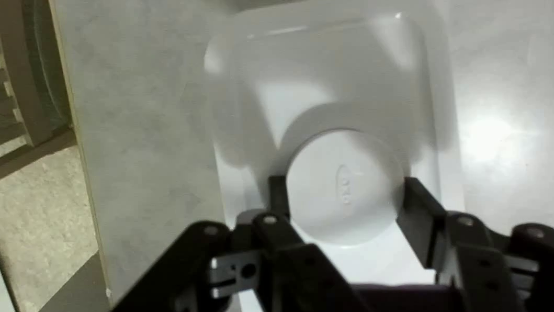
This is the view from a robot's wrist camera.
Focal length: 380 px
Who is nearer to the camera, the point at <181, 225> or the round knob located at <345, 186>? the round knob located at <345, 186>
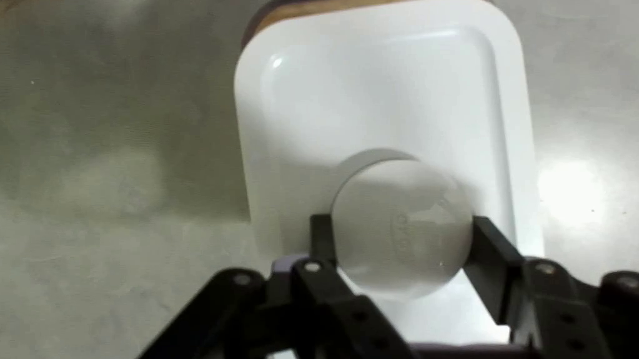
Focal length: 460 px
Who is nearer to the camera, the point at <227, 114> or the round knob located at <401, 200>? the round knob located at <401, 200>
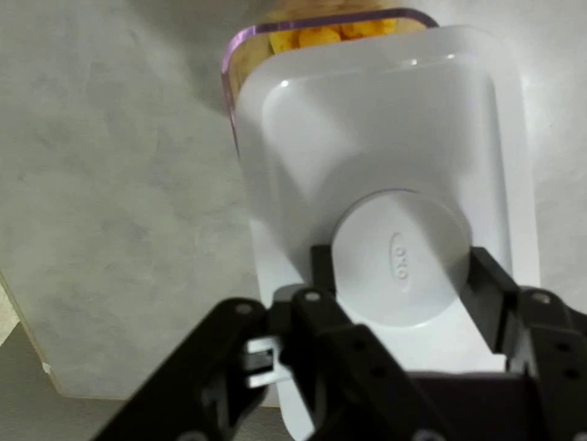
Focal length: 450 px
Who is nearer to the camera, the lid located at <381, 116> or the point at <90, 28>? the lid located at <381, 116>
